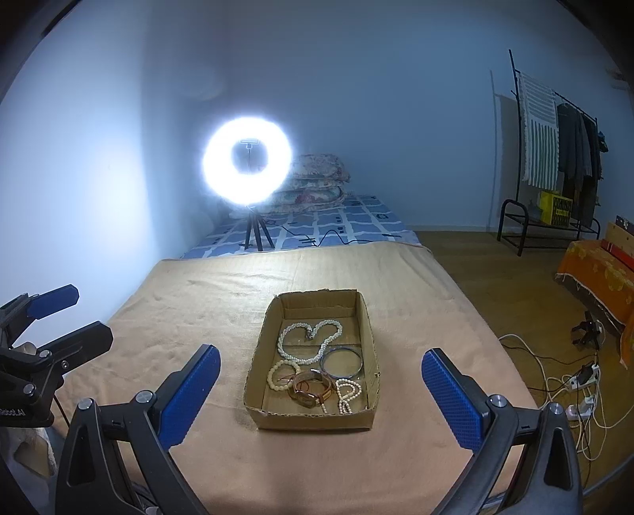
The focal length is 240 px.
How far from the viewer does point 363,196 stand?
1737 mm

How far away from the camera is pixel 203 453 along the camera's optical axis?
24.2cm

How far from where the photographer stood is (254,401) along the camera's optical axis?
29.4cm

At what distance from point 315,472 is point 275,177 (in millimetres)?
806

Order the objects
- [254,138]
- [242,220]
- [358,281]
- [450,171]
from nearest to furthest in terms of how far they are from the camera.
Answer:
[358,281], [254,138], [242,220], [450,171]

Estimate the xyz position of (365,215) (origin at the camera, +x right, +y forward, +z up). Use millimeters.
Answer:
(244, 1245, 312)

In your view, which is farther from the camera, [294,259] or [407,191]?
[407,191]

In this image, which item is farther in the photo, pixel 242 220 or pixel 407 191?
pixel 407 191

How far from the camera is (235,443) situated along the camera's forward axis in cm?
26.2

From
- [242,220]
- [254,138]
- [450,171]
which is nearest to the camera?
[254,138]

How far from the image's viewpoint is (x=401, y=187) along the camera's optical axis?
176.0 centimetres

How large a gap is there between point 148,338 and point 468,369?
0.667 meters

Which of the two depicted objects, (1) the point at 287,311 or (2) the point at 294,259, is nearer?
(1) the point at 287,311

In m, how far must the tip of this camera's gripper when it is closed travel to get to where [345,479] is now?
0.229

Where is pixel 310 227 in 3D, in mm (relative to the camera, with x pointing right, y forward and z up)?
(-44, 1100, 214)

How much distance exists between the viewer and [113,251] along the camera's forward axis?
0.555 meters

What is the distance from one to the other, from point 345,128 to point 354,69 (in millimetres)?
501

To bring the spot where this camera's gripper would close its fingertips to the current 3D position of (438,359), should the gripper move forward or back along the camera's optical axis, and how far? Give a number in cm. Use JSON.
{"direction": "back", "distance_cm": 3.8}

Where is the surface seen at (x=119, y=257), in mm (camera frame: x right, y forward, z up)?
(-640, 582, 56)

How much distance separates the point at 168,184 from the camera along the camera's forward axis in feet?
2.748

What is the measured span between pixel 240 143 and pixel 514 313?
1.395m

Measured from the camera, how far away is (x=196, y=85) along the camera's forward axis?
0.897m

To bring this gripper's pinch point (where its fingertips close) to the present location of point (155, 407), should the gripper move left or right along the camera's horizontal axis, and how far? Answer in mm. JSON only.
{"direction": "left", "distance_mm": 55}

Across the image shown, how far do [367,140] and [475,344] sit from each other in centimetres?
164.7

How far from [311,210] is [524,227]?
1.553m

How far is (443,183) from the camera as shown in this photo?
1.717 m

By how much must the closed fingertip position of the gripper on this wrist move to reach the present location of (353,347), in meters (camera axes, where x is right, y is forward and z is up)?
(0.059, 0.285, -0.092)
